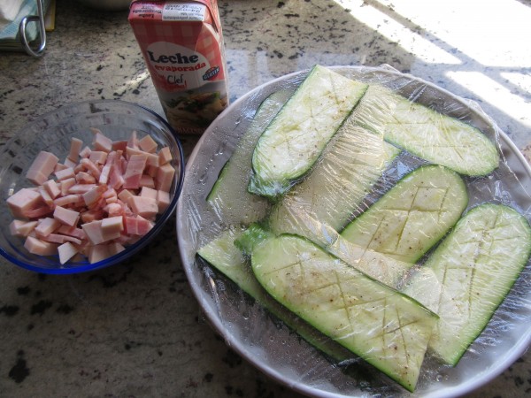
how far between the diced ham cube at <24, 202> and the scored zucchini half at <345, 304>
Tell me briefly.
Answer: Close to 241 mm.
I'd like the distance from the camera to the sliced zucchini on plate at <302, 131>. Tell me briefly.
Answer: Looks like 414 mm.
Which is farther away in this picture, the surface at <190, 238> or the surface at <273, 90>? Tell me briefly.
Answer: It's the surface at <273, 90>.
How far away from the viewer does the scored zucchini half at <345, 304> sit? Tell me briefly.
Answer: It's 343 mm away.
